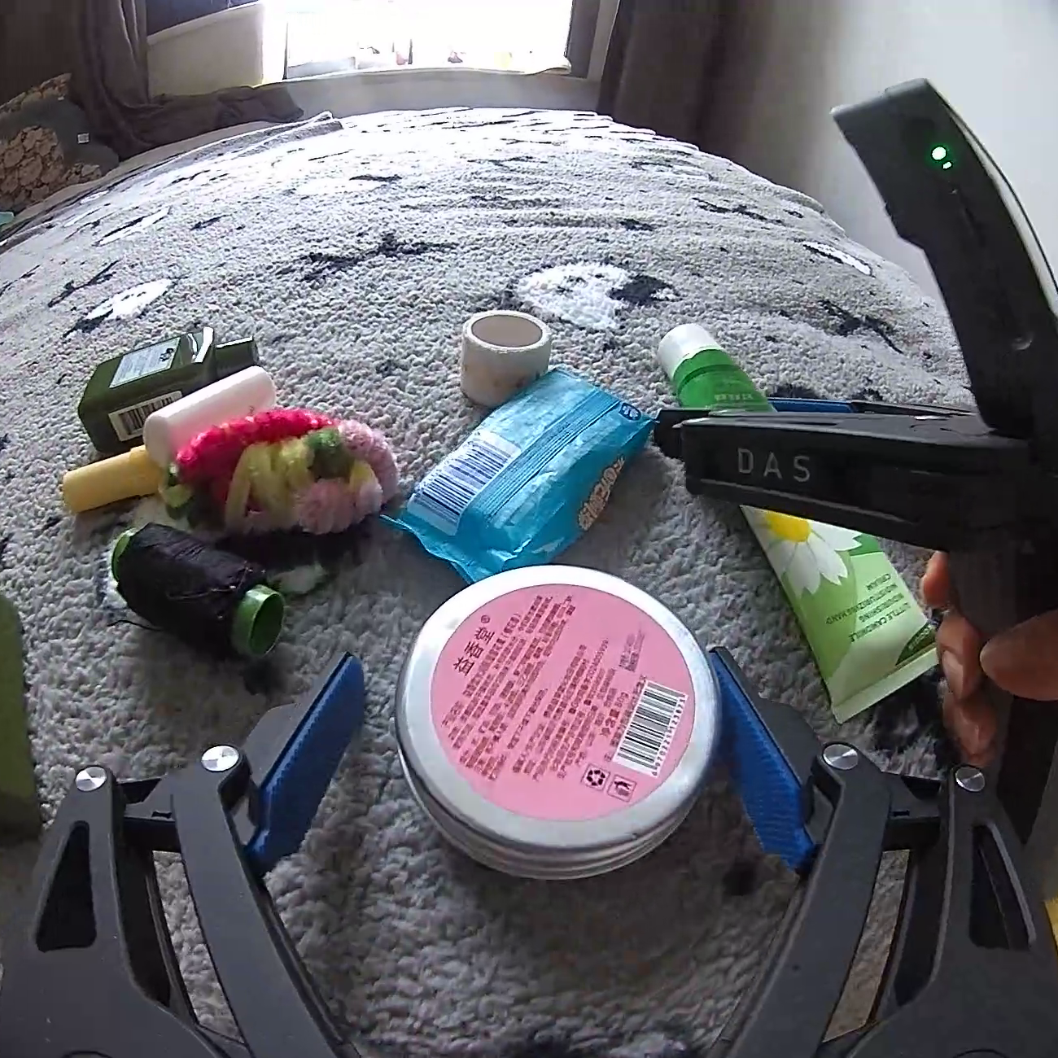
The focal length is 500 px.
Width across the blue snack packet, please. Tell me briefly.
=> Close to 4.7 cm.
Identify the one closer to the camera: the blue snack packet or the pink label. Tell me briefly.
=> The pink label, I think.
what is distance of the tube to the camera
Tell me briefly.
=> Somewhere near 13.8 cm.
